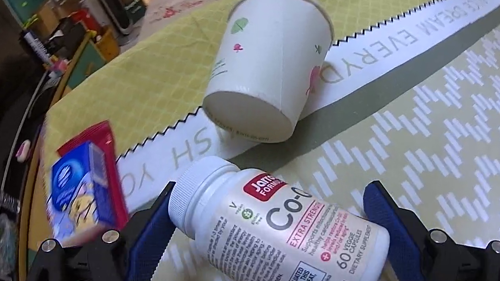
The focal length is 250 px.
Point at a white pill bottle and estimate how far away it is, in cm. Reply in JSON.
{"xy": [281, 241], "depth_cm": 7.3}
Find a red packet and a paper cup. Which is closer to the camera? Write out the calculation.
Red packet: at (111, 163), depth ≈ 14.8 cm
Paper cup: at (269, 70), depth ≈ 10.7 cm
Comparison: 10.7 < 14.8
Closer to the camera: paper cup
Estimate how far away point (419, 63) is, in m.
0.154
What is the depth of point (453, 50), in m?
0.155
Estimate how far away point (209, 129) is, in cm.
15.4
